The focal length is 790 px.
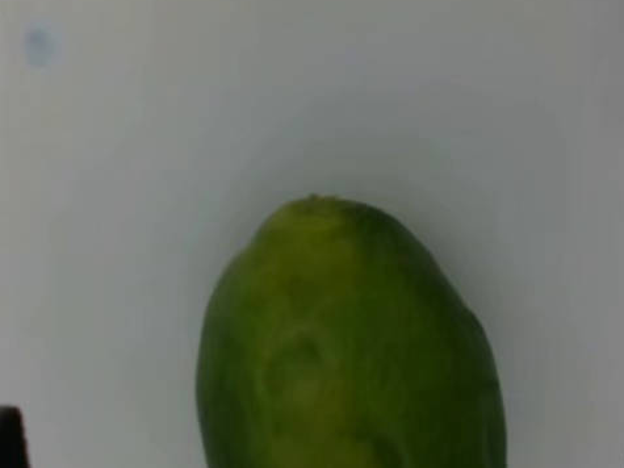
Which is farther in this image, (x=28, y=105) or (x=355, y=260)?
(x=28, y=105)

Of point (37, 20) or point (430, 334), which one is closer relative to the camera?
point (430, 334)

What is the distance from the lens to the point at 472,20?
0.188m

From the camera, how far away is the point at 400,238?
15.9cm

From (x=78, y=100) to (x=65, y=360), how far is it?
6.2 cm

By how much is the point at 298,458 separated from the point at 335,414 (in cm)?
1.0

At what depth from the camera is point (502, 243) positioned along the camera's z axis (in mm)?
200

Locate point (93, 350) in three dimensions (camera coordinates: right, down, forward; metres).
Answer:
(-0.052, 0.028, 0.190)

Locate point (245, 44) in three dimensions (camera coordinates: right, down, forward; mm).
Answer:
(-15, -43, 182)

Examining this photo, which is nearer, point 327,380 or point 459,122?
point 327,380

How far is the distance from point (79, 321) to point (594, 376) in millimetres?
133

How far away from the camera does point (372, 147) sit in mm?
191

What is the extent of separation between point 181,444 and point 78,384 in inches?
1.17

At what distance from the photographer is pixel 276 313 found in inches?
5.74

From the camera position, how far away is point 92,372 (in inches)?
7.53

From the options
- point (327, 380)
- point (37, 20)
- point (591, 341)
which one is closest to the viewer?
point (327, 380)

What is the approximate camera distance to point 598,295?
8.12 inches

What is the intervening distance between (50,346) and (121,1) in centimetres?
8.2

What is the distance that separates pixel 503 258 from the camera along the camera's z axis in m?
0.201

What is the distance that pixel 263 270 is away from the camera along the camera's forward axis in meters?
0.151

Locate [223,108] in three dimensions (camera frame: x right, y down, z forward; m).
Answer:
(-0.020, -0.029, 0.184)

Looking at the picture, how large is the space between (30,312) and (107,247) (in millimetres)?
23

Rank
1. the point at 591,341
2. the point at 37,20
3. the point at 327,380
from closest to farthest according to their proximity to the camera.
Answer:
the point at 327,380 < the point at 37,20 < the point at 591,341
